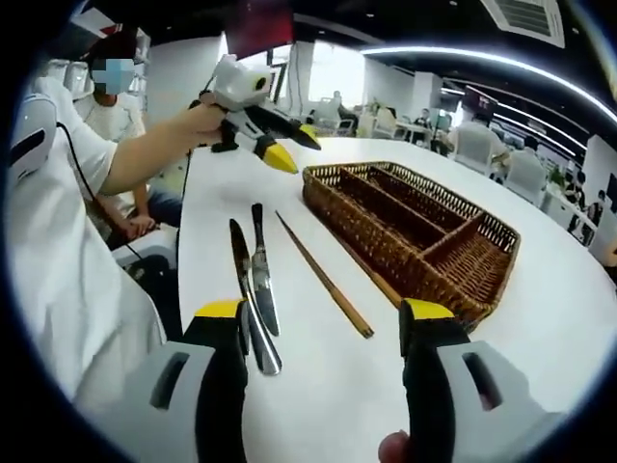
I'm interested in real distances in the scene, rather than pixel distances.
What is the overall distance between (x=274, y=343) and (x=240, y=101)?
28.6cm

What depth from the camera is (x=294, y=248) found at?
249 mm

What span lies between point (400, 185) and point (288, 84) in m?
3.958

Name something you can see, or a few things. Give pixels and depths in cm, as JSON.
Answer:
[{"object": "thin wooden chopstick", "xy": [323, 274], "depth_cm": 21.6}, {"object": "white table", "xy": [318, 376], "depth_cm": 12.0}]

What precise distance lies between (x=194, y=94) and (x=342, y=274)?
13.039 ft

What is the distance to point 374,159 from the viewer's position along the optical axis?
653 millimetres

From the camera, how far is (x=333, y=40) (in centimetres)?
316.8

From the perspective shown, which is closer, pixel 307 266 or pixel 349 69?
pixel 307 266

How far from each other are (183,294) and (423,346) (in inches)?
8.28

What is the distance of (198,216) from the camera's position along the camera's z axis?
28.3 cm

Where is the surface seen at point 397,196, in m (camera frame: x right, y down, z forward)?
(0.150, -0.038, 0.378)

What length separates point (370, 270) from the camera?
8.78 inches

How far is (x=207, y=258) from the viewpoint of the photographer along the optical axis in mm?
213

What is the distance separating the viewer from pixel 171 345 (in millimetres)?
49

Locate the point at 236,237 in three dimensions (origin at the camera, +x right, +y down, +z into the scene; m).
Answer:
(-0.110, 0.029, 0.253)

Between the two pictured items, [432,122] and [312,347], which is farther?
[432,122]

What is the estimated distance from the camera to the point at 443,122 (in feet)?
10.095

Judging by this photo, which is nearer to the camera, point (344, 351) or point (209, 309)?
point (209, 309)
